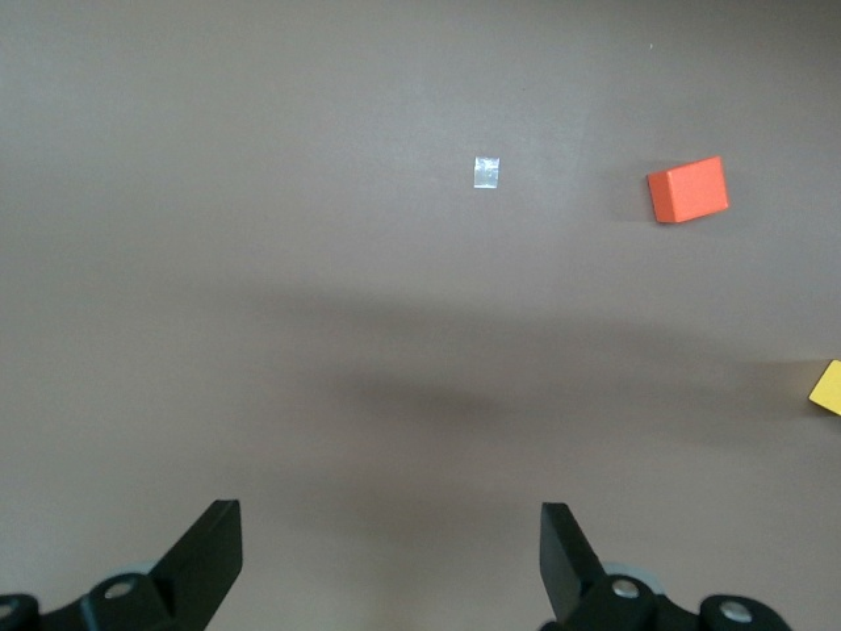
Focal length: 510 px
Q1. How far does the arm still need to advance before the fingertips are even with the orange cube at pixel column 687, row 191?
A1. About 319 millimeters.

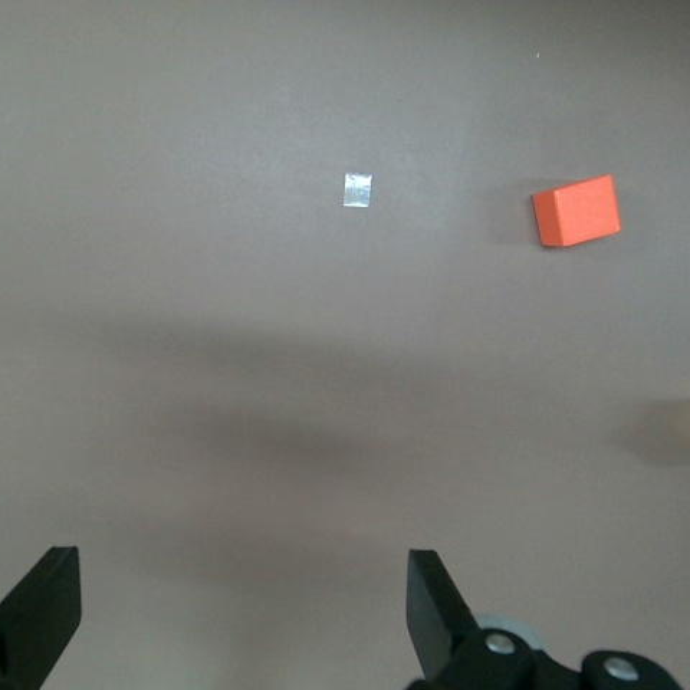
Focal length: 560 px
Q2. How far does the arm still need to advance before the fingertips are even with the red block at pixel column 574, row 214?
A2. About 323 millimeters.

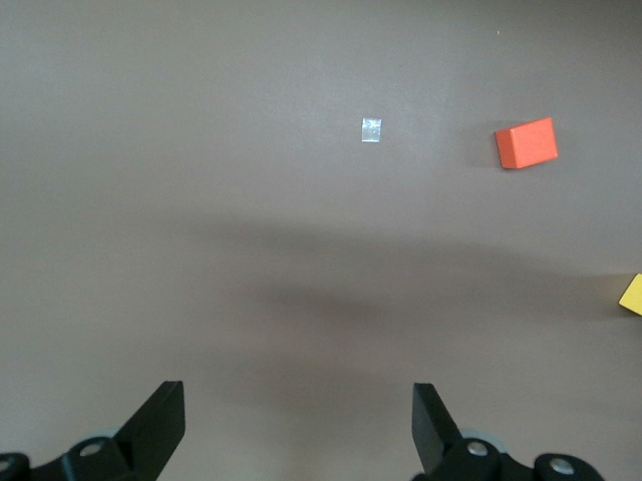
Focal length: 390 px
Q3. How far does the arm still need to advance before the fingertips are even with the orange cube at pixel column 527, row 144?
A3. About 315 millimeters.

